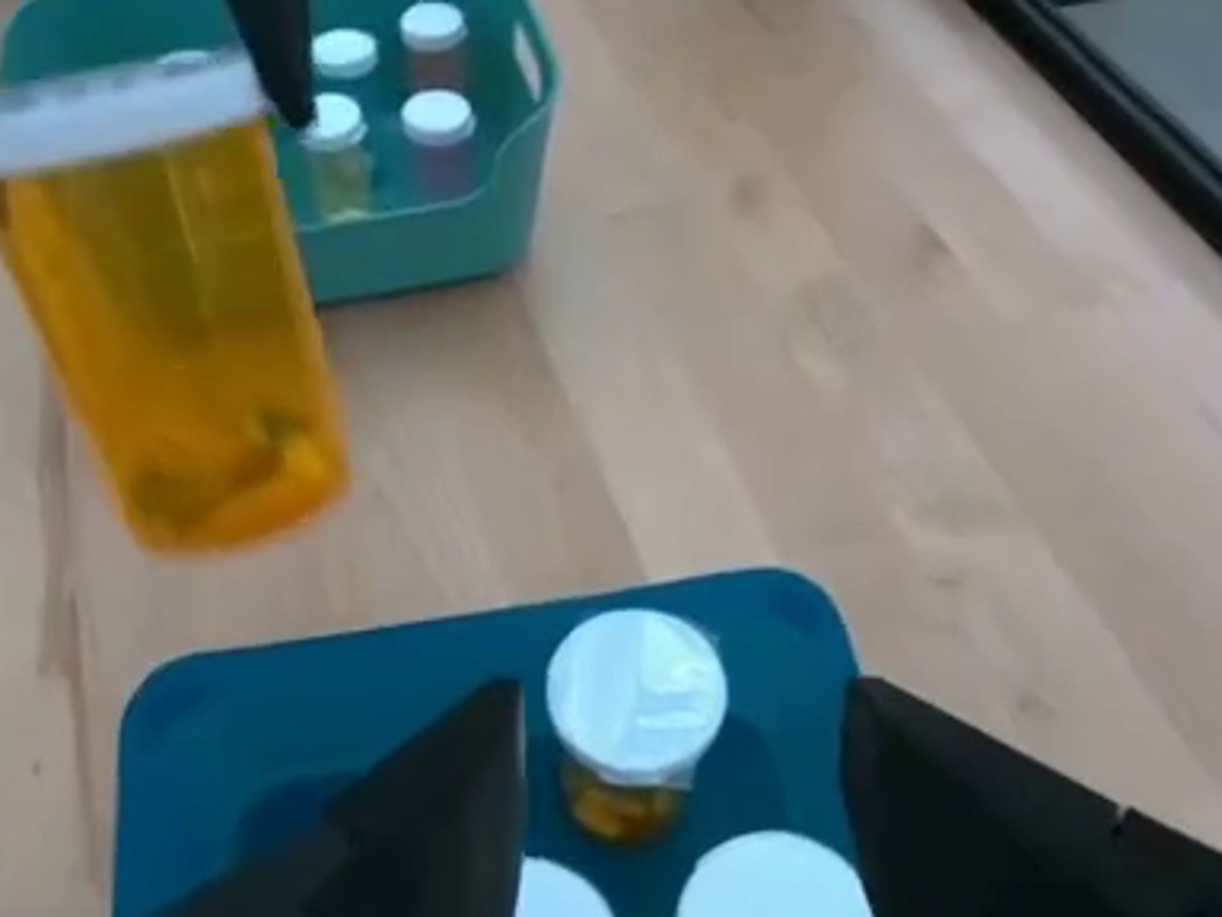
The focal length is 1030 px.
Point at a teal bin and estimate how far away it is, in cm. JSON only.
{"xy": [100, 23], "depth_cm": 42.2}
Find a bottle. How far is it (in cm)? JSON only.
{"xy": [112, 157], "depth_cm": 12.5}
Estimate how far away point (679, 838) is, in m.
0.302
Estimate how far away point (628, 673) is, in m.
0.258
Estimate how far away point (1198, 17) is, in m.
2.150
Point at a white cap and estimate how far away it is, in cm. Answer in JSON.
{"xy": [634, 673], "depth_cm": 25.8}
